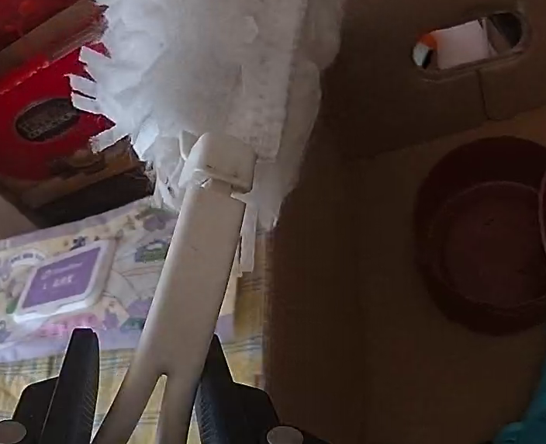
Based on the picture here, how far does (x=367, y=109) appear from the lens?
32.0cm

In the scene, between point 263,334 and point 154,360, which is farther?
point 263,334

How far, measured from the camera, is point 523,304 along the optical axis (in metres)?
0.240

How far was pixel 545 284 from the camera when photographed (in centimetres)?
24.8

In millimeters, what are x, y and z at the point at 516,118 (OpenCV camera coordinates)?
(184, -72, 314)

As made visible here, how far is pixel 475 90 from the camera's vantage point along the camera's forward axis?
0.305 metres

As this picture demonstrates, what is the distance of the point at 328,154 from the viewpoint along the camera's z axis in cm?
31.7

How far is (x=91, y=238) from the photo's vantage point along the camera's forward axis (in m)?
0.376

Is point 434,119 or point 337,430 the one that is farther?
point 434,119

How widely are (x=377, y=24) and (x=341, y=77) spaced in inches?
1.73

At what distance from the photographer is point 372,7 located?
0.261 m

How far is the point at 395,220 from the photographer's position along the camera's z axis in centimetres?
31.2

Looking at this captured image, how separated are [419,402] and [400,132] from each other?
0.183 m

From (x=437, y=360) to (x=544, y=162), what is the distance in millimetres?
136

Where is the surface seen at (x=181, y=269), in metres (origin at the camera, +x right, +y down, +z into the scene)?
(-0.021, 0.011, 0.109)

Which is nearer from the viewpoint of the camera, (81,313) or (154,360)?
(154,360)

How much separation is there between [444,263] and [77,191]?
0.649 metres

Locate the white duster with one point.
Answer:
(225,16)
